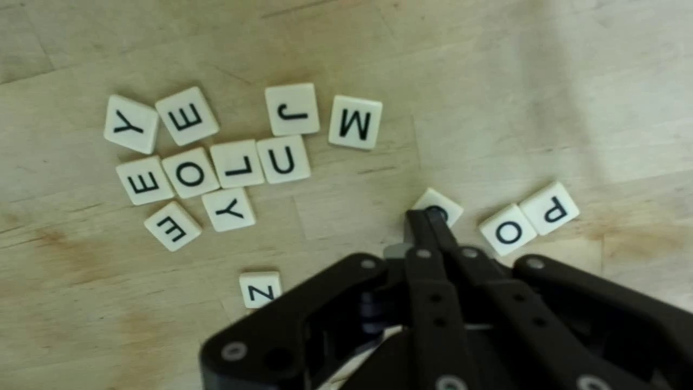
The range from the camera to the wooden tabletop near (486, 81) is 5.9 inches.
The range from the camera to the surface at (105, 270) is 7.6 inches.
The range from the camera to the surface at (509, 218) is 6.7 inches.
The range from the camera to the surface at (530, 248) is 7.1 inches.
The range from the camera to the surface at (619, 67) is 5.8 inches.
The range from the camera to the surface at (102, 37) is 5.8 inches.
